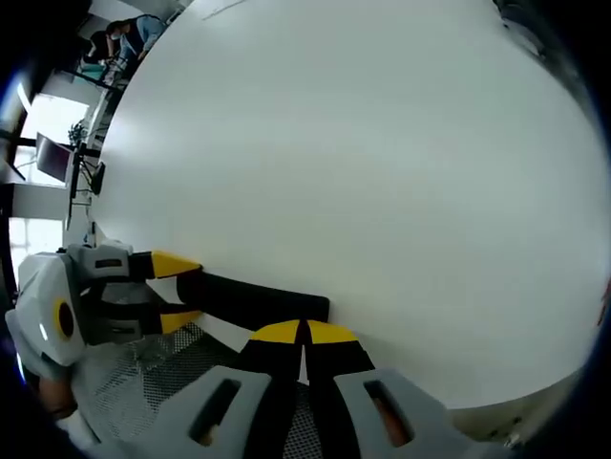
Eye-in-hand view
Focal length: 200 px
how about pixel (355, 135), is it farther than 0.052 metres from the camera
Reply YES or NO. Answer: YES
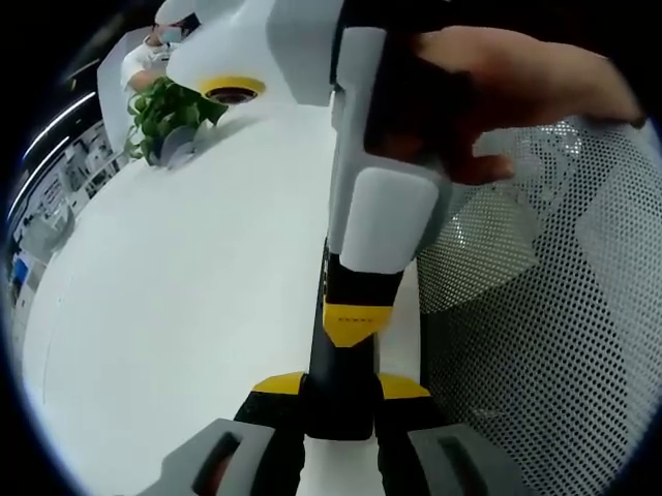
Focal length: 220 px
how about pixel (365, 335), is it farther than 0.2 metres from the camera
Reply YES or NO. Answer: NO
